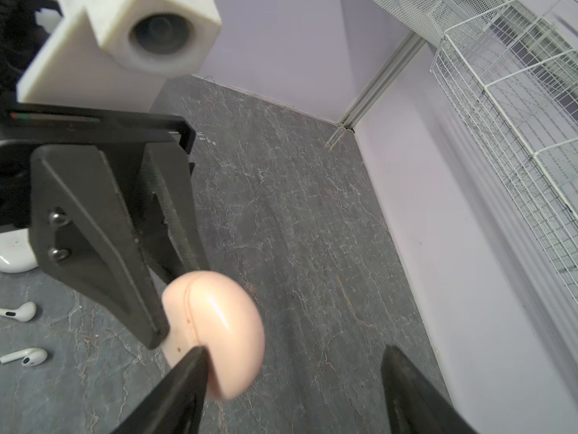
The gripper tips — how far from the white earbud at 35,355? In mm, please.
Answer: The gap is 281 mm.
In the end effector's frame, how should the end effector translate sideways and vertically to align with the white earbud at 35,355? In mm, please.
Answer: It's 234 mm left and 124 mm down in the gripper's frame.
